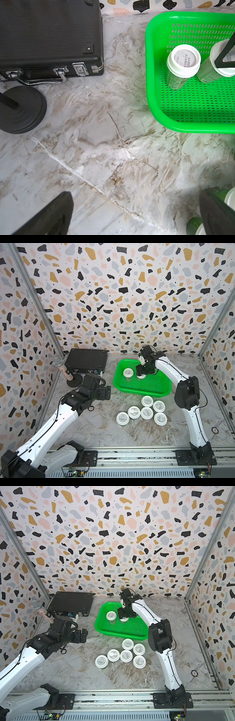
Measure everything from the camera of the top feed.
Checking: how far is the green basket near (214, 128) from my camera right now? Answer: around 19.6 centimetres
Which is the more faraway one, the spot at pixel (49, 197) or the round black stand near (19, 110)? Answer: the round black stand near (19, 110)
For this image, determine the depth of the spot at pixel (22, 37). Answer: around 34.4 centimetres
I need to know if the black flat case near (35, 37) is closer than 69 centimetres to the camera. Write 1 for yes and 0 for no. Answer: 1
